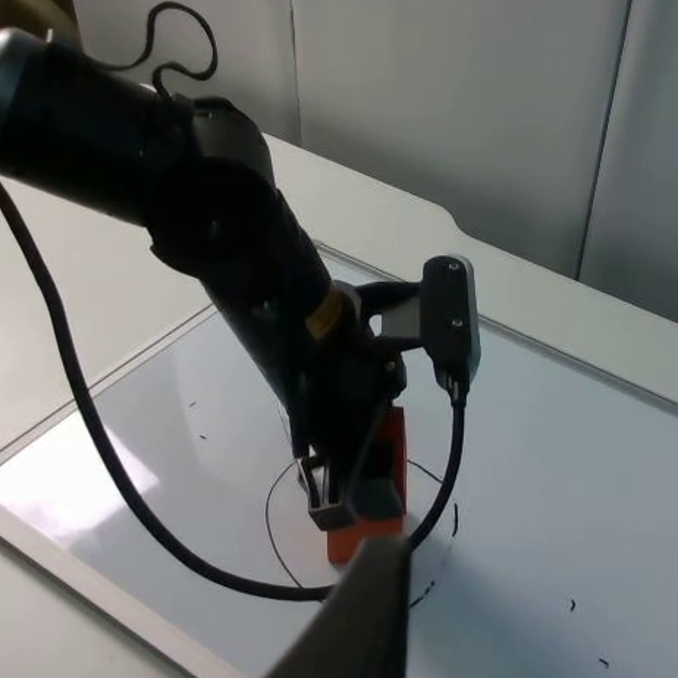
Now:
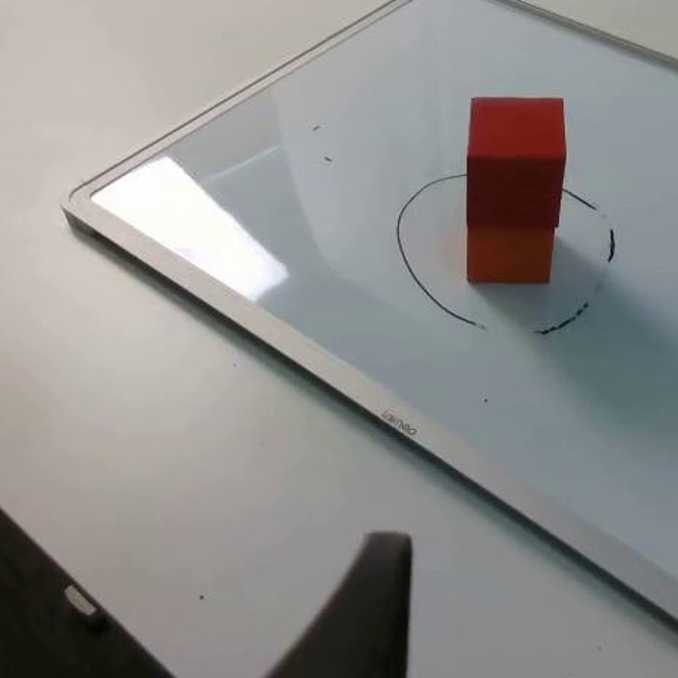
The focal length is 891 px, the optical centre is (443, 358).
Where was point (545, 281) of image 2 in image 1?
hidden
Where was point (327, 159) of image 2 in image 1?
[202, 437]
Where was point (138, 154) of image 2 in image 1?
[23, 435]
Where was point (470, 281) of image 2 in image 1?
[331, 561]
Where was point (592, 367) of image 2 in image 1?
[437, 647]
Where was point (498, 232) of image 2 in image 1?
[353, 527]
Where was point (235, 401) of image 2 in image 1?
out of view
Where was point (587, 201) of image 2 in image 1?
[435, 474]
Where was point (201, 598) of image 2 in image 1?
out of view
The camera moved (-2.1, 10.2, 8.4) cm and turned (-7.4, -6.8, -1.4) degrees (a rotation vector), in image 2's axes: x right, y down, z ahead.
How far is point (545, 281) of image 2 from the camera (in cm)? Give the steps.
Match in image 1: hidden, so can't triangulate
Estimated depth ≈ 52.2 cm
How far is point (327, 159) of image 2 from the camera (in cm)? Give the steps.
Match in image 1: (202, 437)
Lens distortion: small
Without the rotation = (202, 437) rotated by (7.4, 6.8, 1.4) degrees = (313, 317)
Disparity in y = 317 - 159 = 158 px
Pixels from centre = 317 - 358 = -41 px
Depth = (focal length · move down - pixels from centre · move ahead) / disparity = (891 · 10.2 - (-41) · 8.4) / 158 = (9088.2 - (-344.4)) / 158 = 9432.6 / 158 = 59.7 cm
